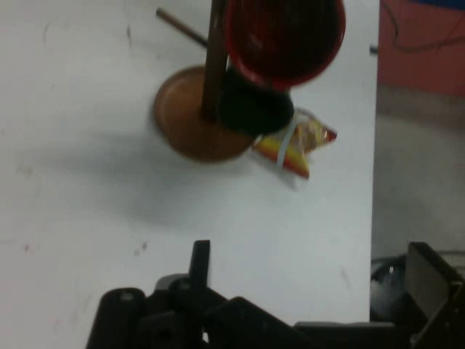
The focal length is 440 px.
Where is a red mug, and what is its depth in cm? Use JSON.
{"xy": [283, 41], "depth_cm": 44.2}
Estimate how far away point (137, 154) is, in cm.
56.7
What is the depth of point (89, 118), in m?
0.581
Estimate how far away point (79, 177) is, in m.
0.544
